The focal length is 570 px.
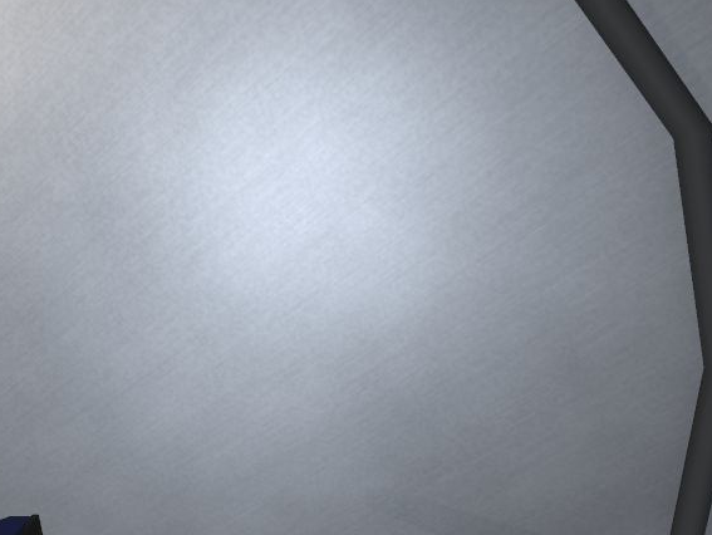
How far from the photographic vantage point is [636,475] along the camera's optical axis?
99 millimetres

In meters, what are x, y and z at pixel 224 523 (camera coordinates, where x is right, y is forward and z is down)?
(-0.026, 0.110, 0.050)

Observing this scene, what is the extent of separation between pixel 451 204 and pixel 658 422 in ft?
0.167

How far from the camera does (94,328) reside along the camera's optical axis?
0.099m

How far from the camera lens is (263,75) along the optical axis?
8.3 centimetres

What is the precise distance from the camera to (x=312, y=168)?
0.285ft

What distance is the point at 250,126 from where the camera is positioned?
0.281ft

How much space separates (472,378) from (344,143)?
44 millimetres

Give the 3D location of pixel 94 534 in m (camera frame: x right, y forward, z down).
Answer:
(-0.053, 0.114, 0.054)

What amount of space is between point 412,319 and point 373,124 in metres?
0.032

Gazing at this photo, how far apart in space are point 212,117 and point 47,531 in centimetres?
9.3

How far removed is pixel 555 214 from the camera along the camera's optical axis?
0.086 m

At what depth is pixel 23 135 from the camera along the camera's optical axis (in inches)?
3.51

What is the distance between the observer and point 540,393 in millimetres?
95

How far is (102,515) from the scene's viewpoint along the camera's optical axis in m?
0.112

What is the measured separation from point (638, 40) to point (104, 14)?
73 millimetres

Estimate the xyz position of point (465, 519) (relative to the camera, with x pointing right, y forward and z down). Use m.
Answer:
(0.020, 0.105, 0.046)
